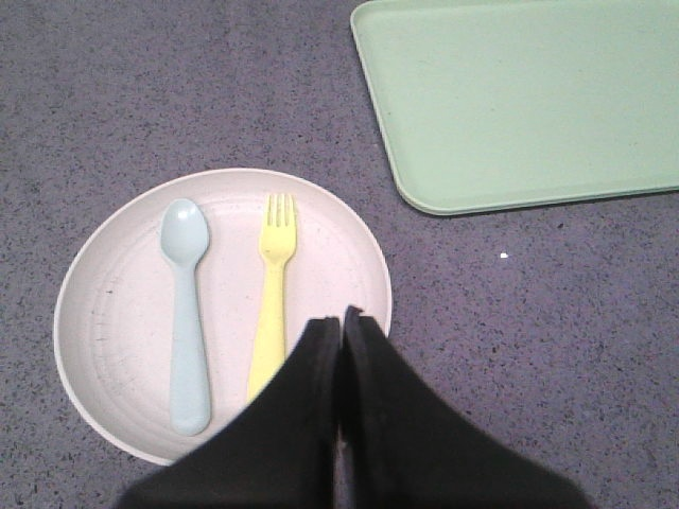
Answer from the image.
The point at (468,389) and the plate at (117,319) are twenty-two centimetres apart.
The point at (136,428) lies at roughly twenty-eight centimetres from the camera.
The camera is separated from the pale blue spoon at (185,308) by thirty-three centimetres.
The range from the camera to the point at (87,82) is forty-five centimetres.
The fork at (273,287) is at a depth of thirty-four centimetres.
